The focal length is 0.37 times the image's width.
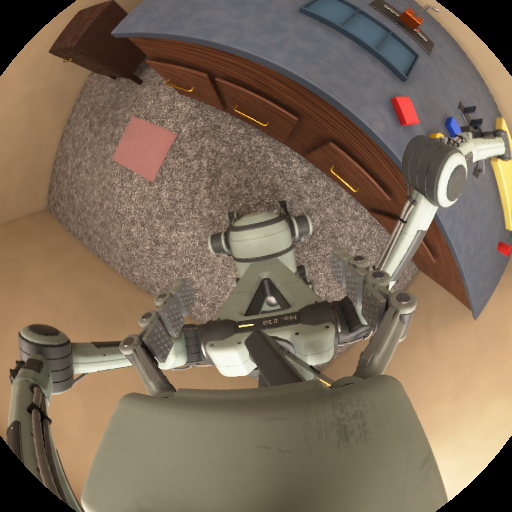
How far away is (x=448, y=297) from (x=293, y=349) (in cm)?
169.5

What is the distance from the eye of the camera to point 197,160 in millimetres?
1143

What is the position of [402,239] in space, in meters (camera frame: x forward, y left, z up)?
(0.222, -0.220, 0.025)

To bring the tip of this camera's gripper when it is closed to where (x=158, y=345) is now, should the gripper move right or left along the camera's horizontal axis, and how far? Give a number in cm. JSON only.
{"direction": "left", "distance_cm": 6.0}

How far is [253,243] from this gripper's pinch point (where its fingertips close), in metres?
0.551

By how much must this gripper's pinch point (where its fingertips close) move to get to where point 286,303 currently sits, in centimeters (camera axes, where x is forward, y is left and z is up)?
(33.2, -7.8, -10.8)

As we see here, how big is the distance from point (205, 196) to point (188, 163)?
0.900 ft

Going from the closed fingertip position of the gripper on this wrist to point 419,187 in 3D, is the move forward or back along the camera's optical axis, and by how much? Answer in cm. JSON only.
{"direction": "forward", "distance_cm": 2.1}

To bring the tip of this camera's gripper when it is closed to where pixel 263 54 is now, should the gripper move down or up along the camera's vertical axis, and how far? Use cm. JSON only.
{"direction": "up", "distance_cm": 49.4}

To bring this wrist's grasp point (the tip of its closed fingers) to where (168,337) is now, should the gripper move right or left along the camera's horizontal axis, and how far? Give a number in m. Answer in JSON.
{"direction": "left", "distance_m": 0.058}

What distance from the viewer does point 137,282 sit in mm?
1515

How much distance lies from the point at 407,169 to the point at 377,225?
1.362 m

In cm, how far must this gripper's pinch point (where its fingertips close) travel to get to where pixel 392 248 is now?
23.8

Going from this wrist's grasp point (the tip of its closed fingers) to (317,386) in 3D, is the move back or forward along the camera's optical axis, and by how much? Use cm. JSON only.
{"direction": "back", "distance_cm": 11.0}

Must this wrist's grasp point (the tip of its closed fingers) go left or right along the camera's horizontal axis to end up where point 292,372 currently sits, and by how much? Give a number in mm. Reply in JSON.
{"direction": "right", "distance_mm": 32}

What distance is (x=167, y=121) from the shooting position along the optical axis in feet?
3.344

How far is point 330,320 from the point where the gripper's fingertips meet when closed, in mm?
275

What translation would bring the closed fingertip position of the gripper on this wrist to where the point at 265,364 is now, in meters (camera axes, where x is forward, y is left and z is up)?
(0.034, -0.008, -0.102)

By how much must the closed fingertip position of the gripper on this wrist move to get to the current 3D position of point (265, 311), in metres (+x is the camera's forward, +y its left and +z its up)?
(0.662, -0.040, -0.230)

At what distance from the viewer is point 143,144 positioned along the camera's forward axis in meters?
1.064
